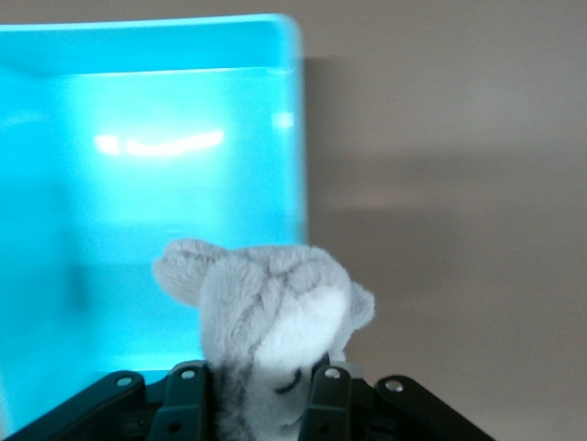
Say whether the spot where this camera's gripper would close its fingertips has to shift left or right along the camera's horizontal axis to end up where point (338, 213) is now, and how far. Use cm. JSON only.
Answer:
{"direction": "right", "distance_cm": 5.2}

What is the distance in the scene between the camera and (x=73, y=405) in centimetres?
10.0

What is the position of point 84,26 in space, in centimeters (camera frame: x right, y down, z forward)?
(-13.2, -12.4, 22.0)

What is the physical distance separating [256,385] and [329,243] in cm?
24.5

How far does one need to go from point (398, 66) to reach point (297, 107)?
9.8 cm

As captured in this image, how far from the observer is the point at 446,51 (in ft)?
1.037

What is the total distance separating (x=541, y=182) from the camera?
1.129 ft

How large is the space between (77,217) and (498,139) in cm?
40.9

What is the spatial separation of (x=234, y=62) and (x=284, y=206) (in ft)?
0.441

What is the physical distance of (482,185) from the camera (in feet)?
1.126

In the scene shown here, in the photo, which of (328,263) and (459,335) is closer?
(328,263)

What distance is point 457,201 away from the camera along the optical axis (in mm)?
346

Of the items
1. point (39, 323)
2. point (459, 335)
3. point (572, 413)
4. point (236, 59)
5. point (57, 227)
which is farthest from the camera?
point (572, 413)

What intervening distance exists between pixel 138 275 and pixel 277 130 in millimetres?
198

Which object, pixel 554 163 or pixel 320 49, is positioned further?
pixel 554 163

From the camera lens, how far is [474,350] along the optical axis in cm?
38.3

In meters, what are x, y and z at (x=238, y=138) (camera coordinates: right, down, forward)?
(-0.053, -0.080, 0.329)

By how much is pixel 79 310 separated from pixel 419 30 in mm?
423

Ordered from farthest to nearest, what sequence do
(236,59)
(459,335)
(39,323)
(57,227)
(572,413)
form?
(572,413), (459,335), (57,227), (39,323), (236,59)

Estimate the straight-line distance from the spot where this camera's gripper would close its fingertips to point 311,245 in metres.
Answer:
0.195

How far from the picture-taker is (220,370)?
4.76 inches

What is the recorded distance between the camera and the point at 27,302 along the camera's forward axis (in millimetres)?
303

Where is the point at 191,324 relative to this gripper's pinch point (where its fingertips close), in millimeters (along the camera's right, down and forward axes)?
(-99, 42, 205)

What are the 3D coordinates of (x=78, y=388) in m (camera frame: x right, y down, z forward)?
(-0.222, 0.166, 0.358)

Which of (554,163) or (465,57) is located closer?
(465,57)

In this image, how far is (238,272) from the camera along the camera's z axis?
0.129 metres

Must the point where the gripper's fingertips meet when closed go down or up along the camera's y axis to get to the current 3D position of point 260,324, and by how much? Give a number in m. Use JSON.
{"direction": "up", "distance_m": 0.029}
